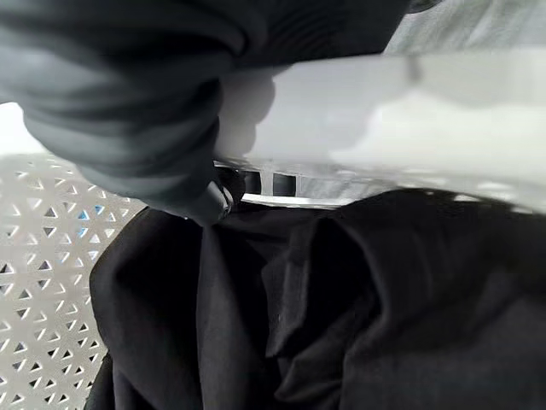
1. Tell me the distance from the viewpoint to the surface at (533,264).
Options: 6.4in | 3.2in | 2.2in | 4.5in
4.5in
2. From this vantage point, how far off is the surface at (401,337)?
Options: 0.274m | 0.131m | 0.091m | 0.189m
0.131m
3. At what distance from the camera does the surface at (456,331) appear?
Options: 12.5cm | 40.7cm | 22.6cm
12.5cm
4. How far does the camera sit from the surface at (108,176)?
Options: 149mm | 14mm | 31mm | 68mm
68mm
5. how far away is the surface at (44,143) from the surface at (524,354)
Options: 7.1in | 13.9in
7.1in
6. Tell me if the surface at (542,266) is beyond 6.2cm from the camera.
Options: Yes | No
Yes
